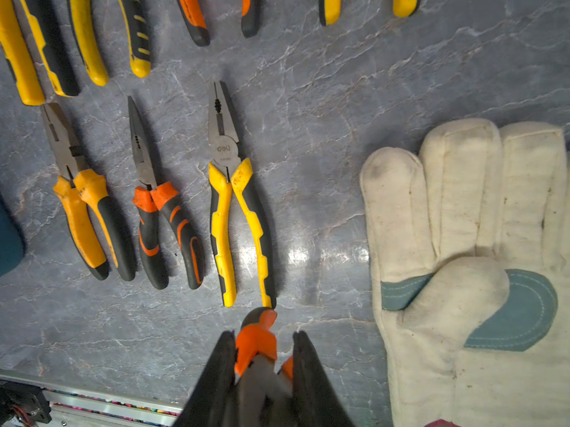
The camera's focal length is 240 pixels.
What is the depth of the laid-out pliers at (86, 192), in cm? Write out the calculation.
Actual size ~ 4.5 cm
Edge pixels: (62, 203), (105, 184)
Apparent size = sqrt((105 - 62)**2 + (203 - 184)**2) = 47 px
Depth = focal length * actual size / apparent size = 240 * 4.5 / 47 = 23.0 cm
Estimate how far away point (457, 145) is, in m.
0.14
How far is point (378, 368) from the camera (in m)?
0.23
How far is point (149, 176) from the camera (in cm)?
20.4
